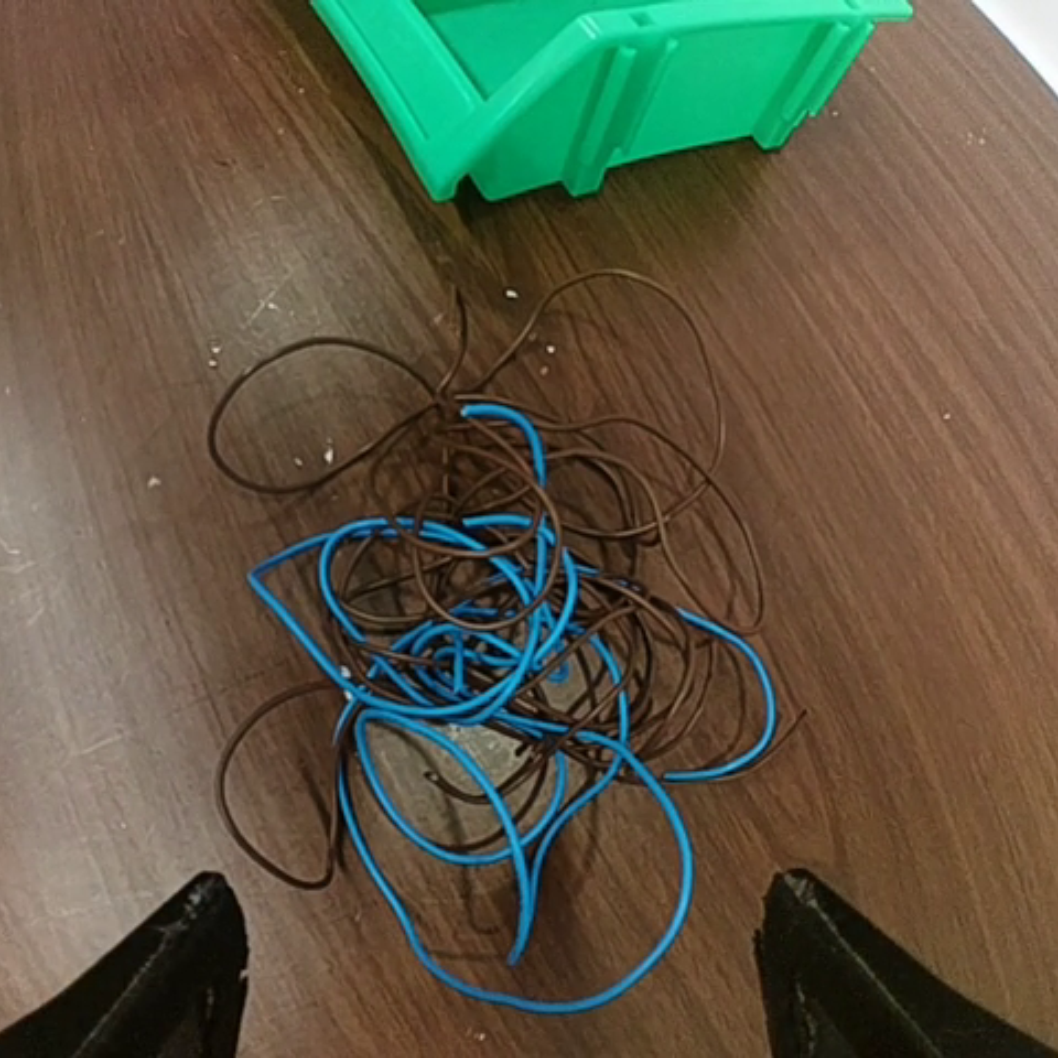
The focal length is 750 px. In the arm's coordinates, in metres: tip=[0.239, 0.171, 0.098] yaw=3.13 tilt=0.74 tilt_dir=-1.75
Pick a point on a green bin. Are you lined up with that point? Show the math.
Green bin: at (516, 98)
Going straight down, the gripper lands at: (458, 861)
Error right in the picture: about 0.011 m
Error up in the picture: about 0.183 m
Picture right, in the arm's axes = (cos(yaw), sin(yaw)) = (cos(3.13), sin(3.13)) = (-1.000, 0.012)
Picture up, in the arm's axes = (-sin(yaw), cos(yaw)) = (-0.012, -1.000)
Move = error right * picture right + error up * picture up = 0.011 * (-1.000, 0.012) + 0.183 * (-0.012, -1.000) = (-0.013, -0.183) m
New position = tip + move = (0.239, 0.171) + (-0.013, -0.183) = (0.226, -0.012) m
Distance to move = sqrt((-0.013)^2 + (-0.183)^2) = 0.183 m
Lined up (within 0.02 m)? 0.183 >= 0.02, so no
